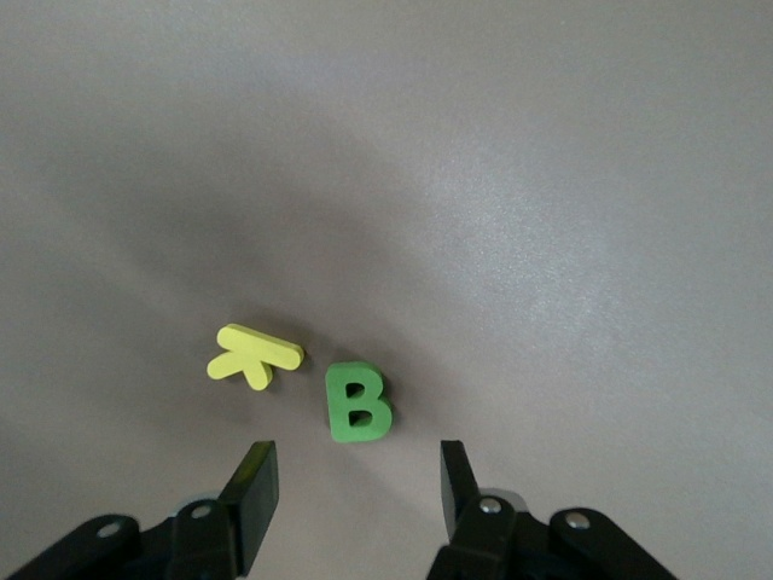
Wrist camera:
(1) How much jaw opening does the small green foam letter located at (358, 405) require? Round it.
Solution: I'd say 2 centimetres.
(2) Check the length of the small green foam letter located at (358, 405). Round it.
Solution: It measures roughly 3 centimetres.
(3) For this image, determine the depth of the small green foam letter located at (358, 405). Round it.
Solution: Approximately 18 centimetres.
